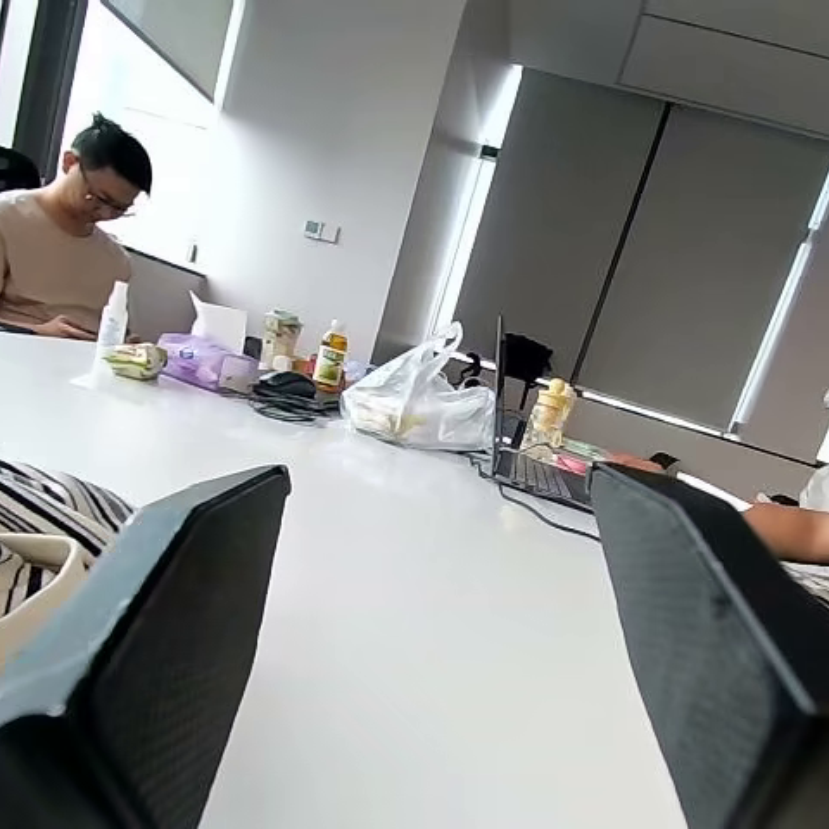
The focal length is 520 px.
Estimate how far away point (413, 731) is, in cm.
21.1
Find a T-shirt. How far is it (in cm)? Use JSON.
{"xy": [7, 259], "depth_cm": 120.4}
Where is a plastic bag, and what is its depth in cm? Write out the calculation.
Pixel: (403, 405)
Endpoints: (395, 360), (449, 450)
Size in the image = √((449 - 395)² + (450 - 360)²) = 105 px
True size ≈ 17.2 cm
Depth = focal length · true size / size in the image = 520 · 17.2 / 105 = 85.2 cm
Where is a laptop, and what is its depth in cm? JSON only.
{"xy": [522, 474], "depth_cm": 85.2}
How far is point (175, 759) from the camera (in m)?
0.066
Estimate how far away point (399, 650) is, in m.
0.263
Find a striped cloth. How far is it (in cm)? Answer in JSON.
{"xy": [0, 496], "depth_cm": 16.8}
